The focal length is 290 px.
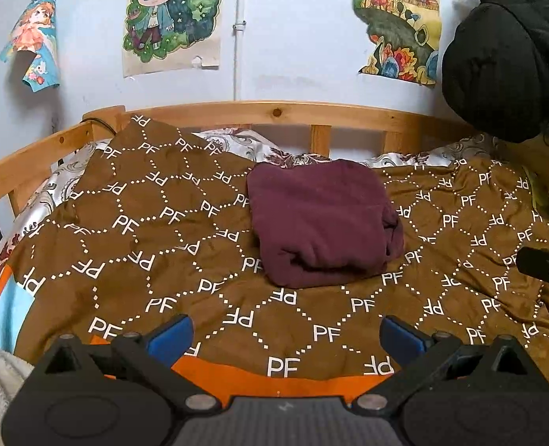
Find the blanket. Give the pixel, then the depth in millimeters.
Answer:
[158, 224], 386 millimeters

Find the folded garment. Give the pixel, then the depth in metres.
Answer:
(320, 220), 0.388 metres

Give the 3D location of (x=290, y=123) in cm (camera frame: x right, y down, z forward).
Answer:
(3.4, -22.9, 64.4)

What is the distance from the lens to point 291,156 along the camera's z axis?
64.7 cm

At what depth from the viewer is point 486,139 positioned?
0.552 m

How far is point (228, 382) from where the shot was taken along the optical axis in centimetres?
23.6

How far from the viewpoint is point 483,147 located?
1.783ft

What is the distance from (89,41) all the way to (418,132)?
89.0 cm

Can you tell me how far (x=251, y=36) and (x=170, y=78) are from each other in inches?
8.58

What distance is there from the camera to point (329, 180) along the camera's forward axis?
0.479 m

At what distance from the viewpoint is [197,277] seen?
359 millimetres

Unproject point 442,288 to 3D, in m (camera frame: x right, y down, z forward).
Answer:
(0.236, 0.088, 0.357)

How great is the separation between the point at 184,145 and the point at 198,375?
40.2cm

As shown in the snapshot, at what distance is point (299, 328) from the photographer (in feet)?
1.016

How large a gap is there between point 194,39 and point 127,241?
53.2 cm

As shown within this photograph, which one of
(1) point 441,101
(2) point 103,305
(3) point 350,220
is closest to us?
(2) point 103,305

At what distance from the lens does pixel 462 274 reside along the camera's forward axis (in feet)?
1.214

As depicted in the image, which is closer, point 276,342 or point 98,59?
point 276,342

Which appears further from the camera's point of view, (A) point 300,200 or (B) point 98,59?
(B) point 98,59
